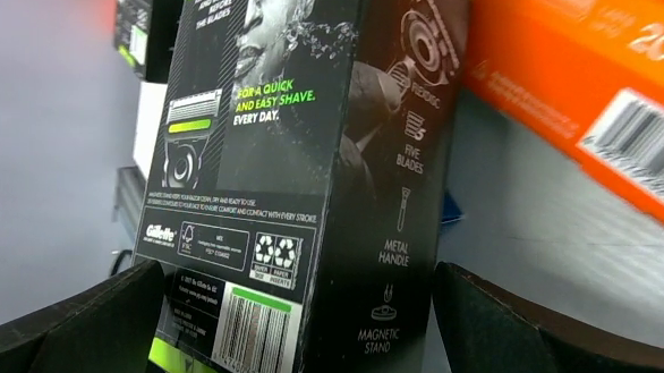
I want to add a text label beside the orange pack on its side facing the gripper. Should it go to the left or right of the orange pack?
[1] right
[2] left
[2]
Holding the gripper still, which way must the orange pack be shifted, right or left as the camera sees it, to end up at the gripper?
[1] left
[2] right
[1]
